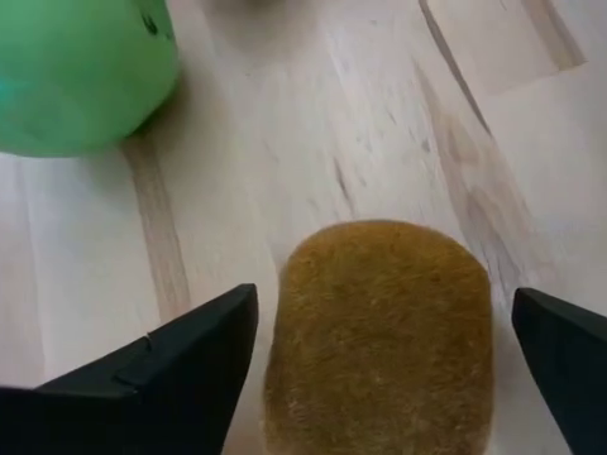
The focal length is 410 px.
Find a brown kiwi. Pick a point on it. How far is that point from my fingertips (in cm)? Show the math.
Where the fingertips would meet: at (388, 303), depth ≈ 11.0 cm
Brown kiwi: at (380, 335), depth ≈ 8.6 cm
Forward = object depth − fingertip depth = 8.6 − 11.0 = -2.4 cm
Right of the fingertips ≈ -0.4 cm
Down from the fingertips ≈ 0.3 cm
Straight-line distance = √(forward² + right² + down²) = √((-2.4)² + (-0.4)² + 0.3²) = 2.5 cm
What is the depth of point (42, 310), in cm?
14.7
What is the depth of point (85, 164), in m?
0.16
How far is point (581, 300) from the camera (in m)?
0.13
